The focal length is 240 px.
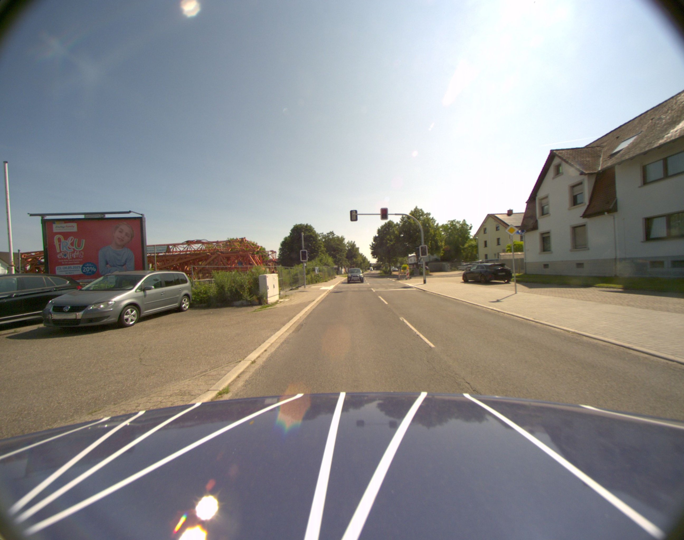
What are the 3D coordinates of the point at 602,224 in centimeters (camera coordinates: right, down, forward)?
(1665, -311, 1546)

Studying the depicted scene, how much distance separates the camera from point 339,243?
247 ft

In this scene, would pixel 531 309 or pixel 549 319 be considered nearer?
pixel 549 319

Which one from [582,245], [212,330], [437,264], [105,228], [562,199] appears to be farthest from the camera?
[437,264]

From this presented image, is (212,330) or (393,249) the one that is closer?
(212,330)

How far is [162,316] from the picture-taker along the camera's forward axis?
9.28 meters

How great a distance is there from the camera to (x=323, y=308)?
35.0 feet

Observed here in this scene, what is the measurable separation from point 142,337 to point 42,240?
8.57m

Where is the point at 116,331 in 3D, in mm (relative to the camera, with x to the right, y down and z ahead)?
(-6283, 1609, 6642)

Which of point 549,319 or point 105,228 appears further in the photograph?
point 105,228

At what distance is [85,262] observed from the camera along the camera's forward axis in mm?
10205

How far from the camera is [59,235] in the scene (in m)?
10.1

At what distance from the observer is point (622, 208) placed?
14195 mm

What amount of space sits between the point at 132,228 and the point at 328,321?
9.72 meters

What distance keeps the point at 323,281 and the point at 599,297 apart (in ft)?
78.0

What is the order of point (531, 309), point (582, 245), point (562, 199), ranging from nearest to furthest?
point (531, 309), point (582, 245), point (562, 199)

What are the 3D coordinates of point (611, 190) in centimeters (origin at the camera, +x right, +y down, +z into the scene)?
(1679, -515, 1505)

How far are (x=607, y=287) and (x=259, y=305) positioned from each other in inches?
671

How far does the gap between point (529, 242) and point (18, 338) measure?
3089 cm

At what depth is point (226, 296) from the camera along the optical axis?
10645mm

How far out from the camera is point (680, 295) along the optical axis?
8888 millimetres

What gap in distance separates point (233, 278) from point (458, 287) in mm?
15069

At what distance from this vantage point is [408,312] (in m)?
9.15
